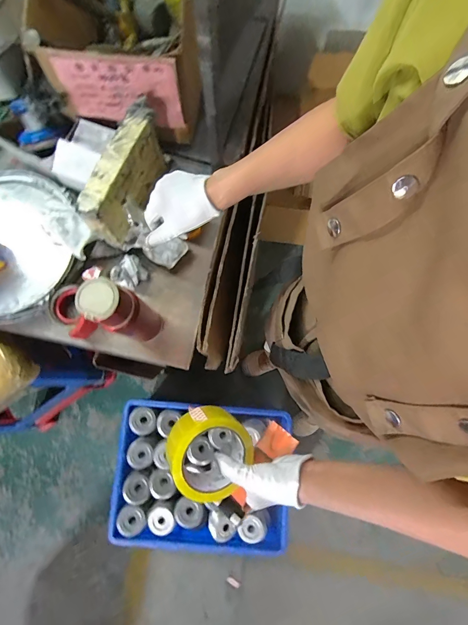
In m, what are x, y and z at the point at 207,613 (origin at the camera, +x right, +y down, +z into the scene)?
(-0.107, 1.220, 1.316)

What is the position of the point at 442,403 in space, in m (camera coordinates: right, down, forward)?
(0.136, 0.059, 0.211)

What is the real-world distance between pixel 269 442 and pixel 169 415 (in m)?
0.563

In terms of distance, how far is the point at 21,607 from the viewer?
1.261 m

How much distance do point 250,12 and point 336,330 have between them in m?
0.984

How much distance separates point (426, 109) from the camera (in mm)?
190

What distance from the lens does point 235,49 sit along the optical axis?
34.61 inches

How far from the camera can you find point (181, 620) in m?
1.289

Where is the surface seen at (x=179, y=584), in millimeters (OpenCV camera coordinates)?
(-227, 1132, 1354)

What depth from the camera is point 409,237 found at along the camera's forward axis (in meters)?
0.207

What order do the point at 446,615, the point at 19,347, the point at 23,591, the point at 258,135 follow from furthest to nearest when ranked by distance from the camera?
the point at 446,615 > the point at 23,591 > the point at 19,347 > the point at 258,135

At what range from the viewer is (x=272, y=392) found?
1.415 meters

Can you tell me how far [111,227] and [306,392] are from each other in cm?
47.0

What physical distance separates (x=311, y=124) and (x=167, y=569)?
5.515 ft

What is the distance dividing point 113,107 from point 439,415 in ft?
2.479

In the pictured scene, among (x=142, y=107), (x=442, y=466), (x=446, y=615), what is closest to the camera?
(x=442, y=466)

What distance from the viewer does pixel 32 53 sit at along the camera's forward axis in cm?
57.5

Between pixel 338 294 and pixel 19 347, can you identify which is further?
pixel 19 347

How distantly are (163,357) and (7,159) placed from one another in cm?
63.7

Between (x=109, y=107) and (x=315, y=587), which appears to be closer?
(x=109, y=107)

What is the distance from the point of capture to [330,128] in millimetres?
391

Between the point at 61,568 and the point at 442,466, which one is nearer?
the point at 442,466

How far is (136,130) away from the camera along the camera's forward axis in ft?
1.941
